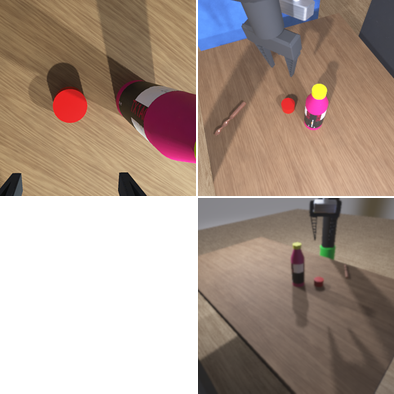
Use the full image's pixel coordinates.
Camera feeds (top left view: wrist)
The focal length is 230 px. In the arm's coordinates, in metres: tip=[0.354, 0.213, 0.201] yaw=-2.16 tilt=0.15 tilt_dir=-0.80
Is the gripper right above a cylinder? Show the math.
Cylinder: at (70, 105)
Going straight down, the gripper lands at: (66, 110)
Error right in the picture: about 0.004 m
Error up in the picture: about 0.005 m
Picture right, in the arm's axes = (cos(yaw), sin(yaw)) = (cos(-2.16), sin(-2.16)) = (-0.556, -0.831)
Picture up, in the arm's axes = (-sin(yaw), cos(yaw)) = (0.831, -0.556)
Move = error right * picture right + error up * picture up = 0.004 * (-0.556, -0.831) + 0.005 * (0.831, -0.556) = (0.002, -0.006) m
Target = tip + move = (0.354, 0.213) + (0.002, -0.006) = (0.356, 0.207) m
Length of the move = sqrt(0.002^2 + (-0.006)^2) = 0.006 m
Lined up (within 0.02 m)? 0.006 < 0.02, so yes
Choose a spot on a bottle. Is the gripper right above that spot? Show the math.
Bottle: at (185, 128)
Going straight down, the gripper lands at: (66, 110)
Error right in the picture: about 0.072 m
Error up in the picture: about 0.013 m (measured in the arm's xy plane; from this camera angle, the point appears below the landing spot)
Picture right, in the arm's axes = (cos(yaw), sin(yaw)) = (cos(-2.16), sin(-2.16)) = (-0.556, -0.831)
Picture up, in the arm's axes = (-sin(yaw), cos(yaw)) = (0.831, -0.556)
Move = error right * picture right + error up * picture up = 0.072 * (-0.556, -0.831) + 0.013 * (0.831, -0.556) = (-0.029, -0.067) m
Target = tip + move = (0.354, 0.213) + (-0.029, -0.067) = (0.325, 0.146) m
Length of the move = sqrt((-0.029)^2 + (-0.067)^2) = 0.073 m
Lined up (within 0.02 m)? 0.073 >= 0.02, so no
